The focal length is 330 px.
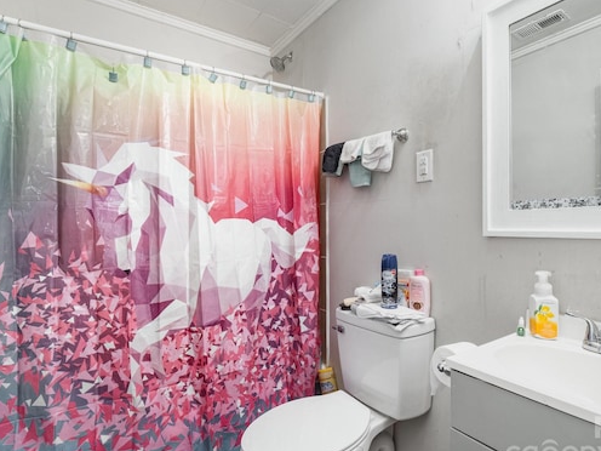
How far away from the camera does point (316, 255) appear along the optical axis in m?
1.86

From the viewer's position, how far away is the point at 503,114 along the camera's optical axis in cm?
103

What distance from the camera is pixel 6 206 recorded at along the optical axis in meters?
1.29

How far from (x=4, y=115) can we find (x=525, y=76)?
1789 millimetres

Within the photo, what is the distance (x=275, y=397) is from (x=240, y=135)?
4.39 ft

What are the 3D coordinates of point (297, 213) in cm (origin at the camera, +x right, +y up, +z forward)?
(-1, 6, 181)

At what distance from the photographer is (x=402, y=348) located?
1190 millimetres

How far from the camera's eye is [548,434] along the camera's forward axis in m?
0.58

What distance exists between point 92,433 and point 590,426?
5.37ft

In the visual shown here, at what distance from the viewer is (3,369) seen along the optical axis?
4.17ft

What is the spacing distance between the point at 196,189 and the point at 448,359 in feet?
4.09

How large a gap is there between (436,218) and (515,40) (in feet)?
2.11

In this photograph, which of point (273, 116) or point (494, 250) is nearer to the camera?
point (494, 250)

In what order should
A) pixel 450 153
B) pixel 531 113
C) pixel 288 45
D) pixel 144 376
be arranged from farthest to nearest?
pixel 288 45
pixel 144 376
pixel 450 153
pixel 531 113

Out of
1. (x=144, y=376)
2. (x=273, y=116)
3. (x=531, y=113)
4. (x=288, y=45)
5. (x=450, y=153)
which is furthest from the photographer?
(x=288, y=45)

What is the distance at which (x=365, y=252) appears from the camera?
1.64m

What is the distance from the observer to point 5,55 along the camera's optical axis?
1.28m

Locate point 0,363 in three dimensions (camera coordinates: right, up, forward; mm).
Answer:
(-1039, -482, 1268)

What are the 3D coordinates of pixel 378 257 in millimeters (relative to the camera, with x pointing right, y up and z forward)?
(381, -154, 1558)

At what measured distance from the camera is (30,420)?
131 cm

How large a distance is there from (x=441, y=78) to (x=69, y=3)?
80.2 inches

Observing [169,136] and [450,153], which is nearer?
[450,153]

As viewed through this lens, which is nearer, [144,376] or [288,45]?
[144,376]
